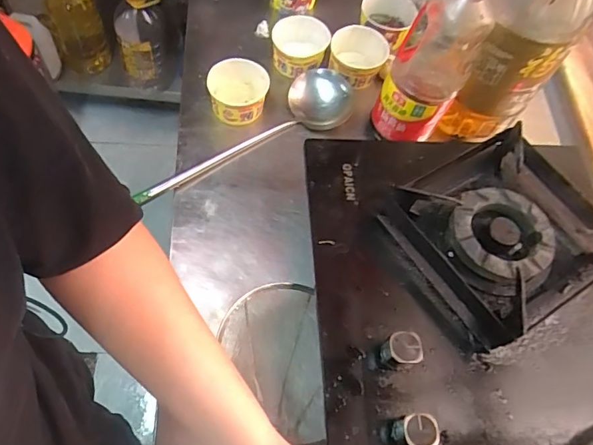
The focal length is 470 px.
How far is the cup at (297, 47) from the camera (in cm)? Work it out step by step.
Edges: (292, 15), (291, 79)
True span ≈ 12.0 cm
Span in pixels = √((292 - 291)² + (79 - 15)²) = 64 px
Depth = focal length × true span / span in pixels = 470 × 12.0 / 64 = 88.1 cm
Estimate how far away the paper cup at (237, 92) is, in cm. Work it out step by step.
Edges: (237, 57), (237, 126)
True span ≈ 12.0 cm
Span in pixels = 126 - 57 = 69 px
Depth = focal length × true span / span in pixels = 470 × 12.0 / 69 = 81.7 cm
